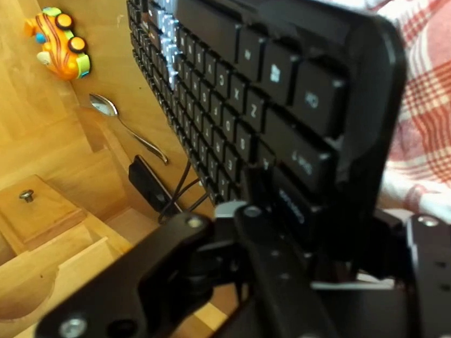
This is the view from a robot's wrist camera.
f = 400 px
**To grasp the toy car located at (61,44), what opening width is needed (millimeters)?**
about 75 mm

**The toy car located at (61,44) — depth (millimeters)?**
about 661 mm

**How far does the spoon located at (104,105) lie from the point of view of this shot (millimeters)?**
about 706 mm

